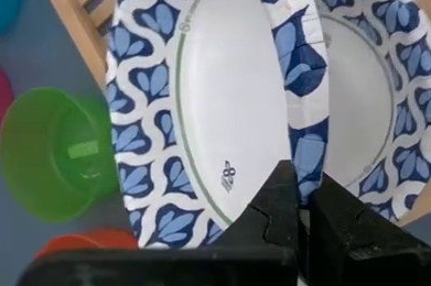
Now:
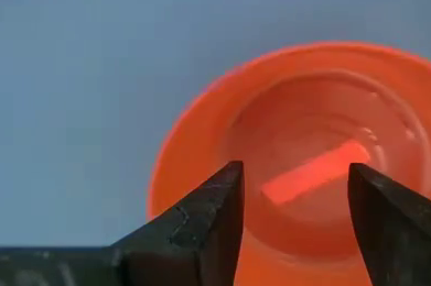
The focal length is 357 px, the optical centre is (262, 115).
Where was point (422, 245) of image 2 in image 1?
on the gripper
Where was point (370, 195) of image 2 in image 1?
on the gripper
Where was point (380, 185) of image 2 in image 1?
on the gripper
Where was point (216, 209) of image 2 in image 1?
on the gripper
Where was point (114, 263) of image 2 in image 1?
on the gripper
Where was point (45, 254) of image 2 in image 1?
on the gripper
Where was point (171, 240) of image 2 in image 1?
on the gripper
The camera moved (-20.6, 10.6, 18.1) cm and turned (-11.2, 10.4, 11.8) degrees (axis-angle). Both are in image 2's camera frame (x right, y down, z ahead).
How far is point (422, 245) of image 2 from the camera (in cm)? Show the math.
Match in image 1: it moves with the camera, so can't triangulate
Depth ≈ 6.2 cm
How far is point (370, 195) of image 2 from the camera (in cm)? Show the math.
Match in image 1: it moves with the camera, so can't triangulate
Depth ≈ 8.4 cm
